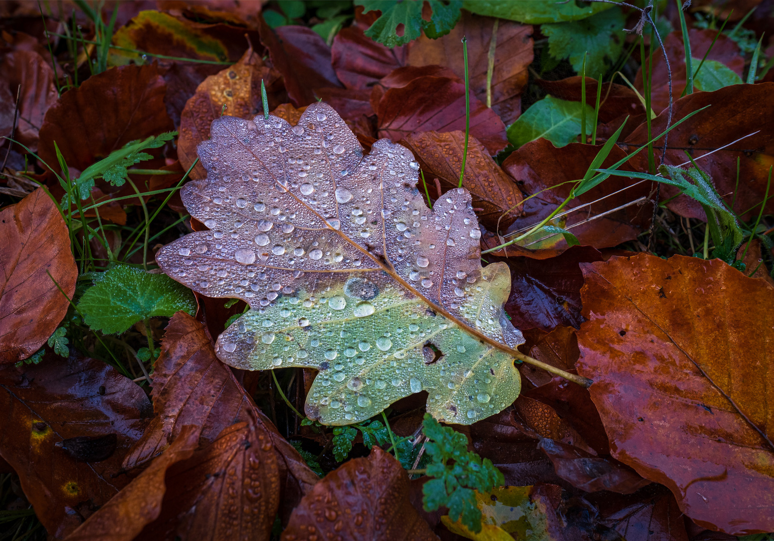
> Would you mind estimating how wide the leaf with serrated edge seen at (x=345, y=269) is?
approx. 2.7 inches
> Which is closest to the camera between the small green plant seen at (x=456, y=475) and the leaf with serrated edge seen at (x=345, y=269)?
the small green plant
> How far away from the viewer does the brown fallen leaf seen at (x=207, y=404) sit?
approx. 5.4 inches
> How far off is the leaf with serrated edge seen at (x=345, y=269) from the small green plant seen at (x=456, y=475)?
approx. 2.3 inches
